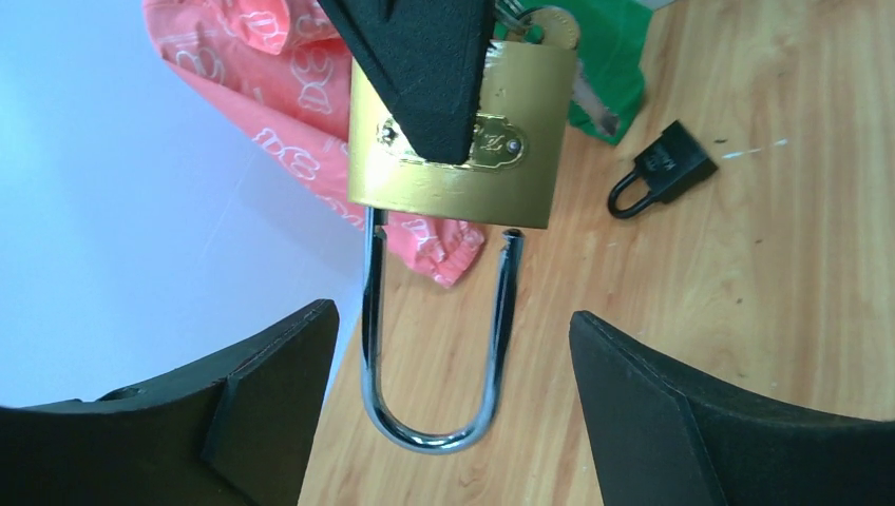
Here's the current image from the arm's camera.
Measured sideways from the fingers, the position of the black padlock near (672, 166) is 17 cm to the right.
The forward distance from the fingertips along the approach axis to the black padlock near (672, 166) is 20 cm.
